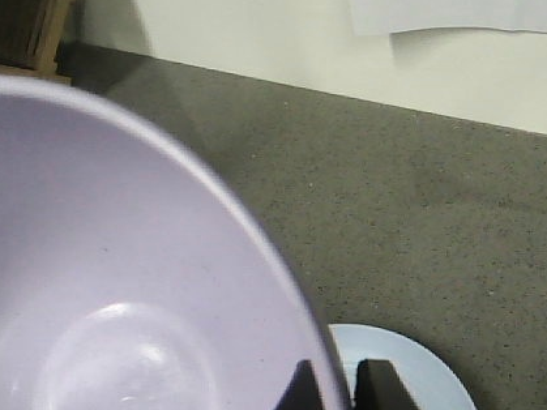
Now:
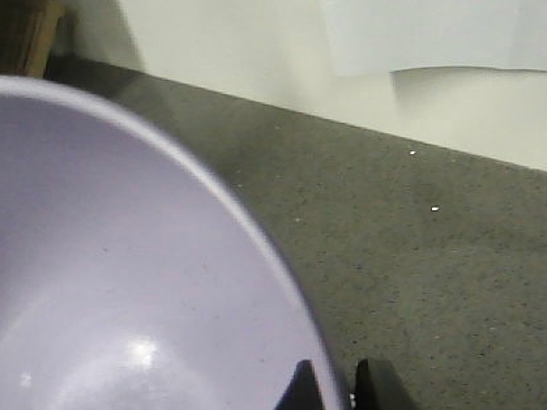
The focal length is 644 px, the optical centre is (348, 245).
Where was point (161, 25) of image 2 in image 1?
[170, 8]
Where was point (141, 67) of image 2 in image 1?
[149, 51]
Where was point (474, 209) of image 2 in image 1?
[477, 169]
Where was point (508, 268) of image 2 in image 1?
[511, 219]
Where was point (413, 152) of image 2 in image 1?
[417, 120]
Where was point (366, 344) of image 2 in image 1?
[383, 289]
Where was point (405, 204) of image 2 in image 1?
[412, 167]
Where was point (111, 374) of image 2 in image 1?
moved
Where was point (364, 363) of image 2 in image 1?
on the gripper
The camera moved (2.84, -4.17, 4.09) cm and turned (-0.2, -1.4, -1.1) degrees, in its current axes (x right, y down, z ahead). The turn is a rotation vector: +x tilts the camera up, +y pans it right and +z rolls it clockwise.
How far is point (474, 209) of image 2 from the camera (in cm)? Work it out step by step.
Match in image 1: (477, 169)
Lens distortion: small
With the camera's turn undone = (477, 169) rotated by (0.2, 1.4, 1.1) degrees = (495, 169)
Parallax in y = 169 - 209 = -40 px
Pixels from centre = 169 - 245 = -76 px
Depth = (focal length * move down - pixels from centre * move ahead) / parallax = (644 * (-4.17) - (-76) * 4.09) / (-40) = (-2685.48 - (-310.84)) / (-40) = -2374.64 / (-40) = 59.4 cm
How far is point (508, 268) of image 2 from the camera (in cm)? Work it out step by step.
Match in image 1: (511, 219)
Lens distortion: small
With the camera's turn undone = (511, 219) rotated by (0.2, 1.4, 1.1) degrees = (528, 220)
Parallax in y = 220 - 268 = -48 px
Pixels from centre = 220 - 245 = -25 px
Depth = (focal length * move down - pixels from centre * move ahead) / parallax = (644 * (-4.17) - (-25) * 4.09) / (-48) = (-2685.48 - (-102.25)) / (-48) = -2583.23 / (-48) = 53.8 cm
